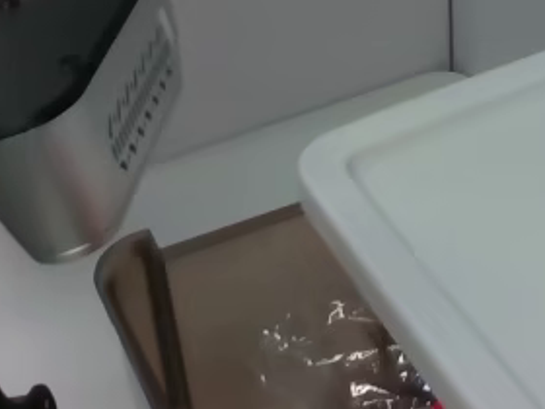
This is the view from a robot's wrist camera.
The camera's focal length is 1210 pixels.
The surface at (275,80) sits 82.7 cm from the camera.
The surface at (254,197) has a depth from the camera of 75.2 cm.
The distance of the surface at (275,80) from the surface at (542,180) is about 46.8 cm.
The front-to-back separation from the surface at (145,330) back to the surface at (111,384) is 19.3 cm.
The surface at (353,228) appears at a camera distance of 36.4 cm.
